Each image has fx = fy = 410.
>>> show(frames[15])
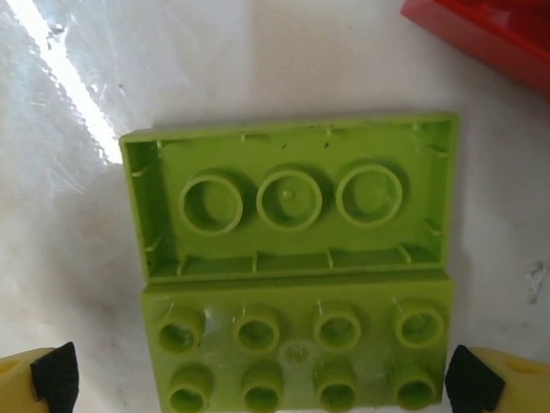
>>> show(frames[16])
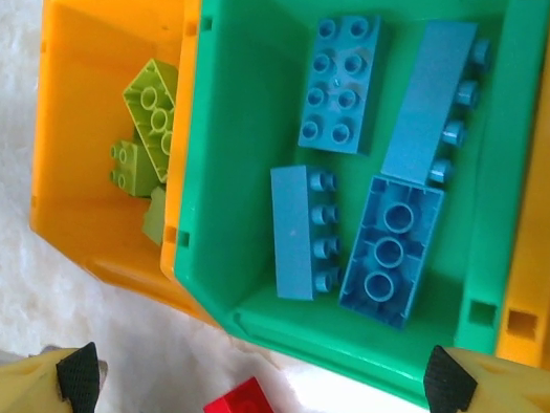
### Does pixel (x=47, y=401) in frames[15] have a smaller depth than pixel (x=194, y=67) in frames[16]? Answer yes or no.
Yes

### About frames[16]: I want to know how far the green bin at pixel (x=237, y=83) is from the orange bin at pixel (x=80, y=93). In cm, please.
~12.0 cm

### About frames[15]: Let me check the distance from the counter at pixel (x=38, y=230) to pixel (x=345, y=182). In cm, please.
~7.4 cm

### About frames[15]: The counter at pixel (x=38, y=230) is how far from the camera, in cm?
~9.8 cm

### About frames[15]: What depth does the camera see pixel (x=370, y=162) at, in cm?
~8.1 cm

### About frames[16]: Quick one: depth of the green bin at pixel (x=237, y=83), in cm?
~17.9 cm

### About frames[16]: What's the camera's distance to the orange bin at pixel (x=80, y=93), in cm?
~24.3 cm

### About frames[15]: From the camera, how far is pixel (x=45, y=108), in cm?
~8.9 cm

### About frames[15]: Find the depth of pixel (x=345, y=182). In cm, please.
~8.1 cm

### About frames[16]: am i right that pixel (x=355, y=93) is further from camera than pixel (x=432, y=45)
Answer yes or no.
Yes

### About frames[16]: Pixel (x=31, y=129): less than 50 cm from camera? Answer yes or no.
Yes

